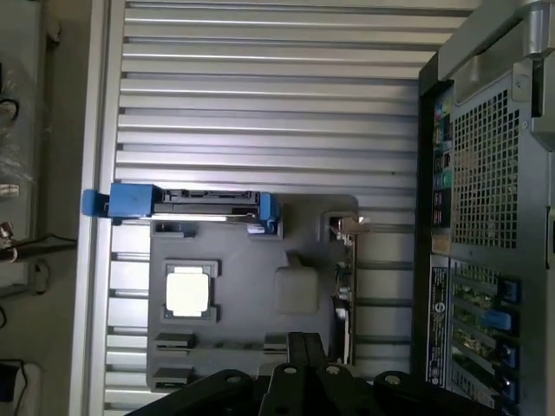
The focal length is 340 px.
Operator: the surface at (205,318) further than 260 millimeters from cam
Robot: yes
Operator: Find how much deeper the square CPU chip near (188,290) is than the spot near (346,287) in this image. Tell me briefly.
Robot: Estimated 53 millimeters.
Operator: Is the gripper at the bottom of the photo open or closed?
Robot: The gripper appears to be closed.
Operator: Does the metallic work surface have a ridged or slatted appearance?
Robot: Yes, the metallic work surface is ridged.
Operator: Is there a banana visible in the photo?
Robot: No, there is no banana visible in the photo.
